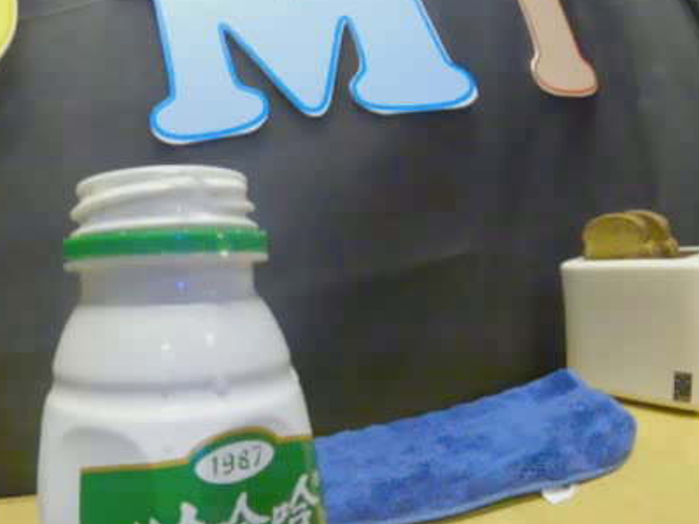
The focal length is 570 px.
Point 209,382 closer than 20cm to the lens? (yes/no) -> Yes.
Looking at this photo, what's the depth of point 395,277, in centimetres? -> ~57cm.
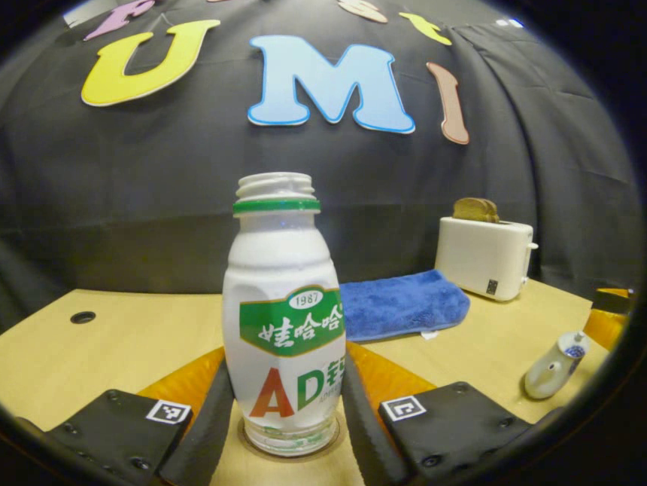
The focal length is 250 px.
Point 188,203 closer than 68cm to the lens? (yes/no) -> Yes.
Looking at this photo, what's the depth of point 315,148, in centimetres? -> ~41cm.
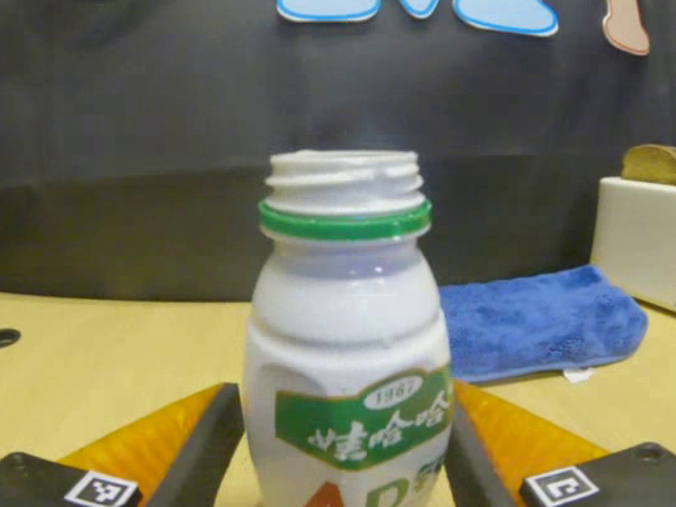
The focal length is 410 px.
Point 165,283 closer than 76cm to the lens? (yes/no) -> Yes.
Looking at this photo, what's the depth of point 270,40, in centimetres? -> ~36cm.
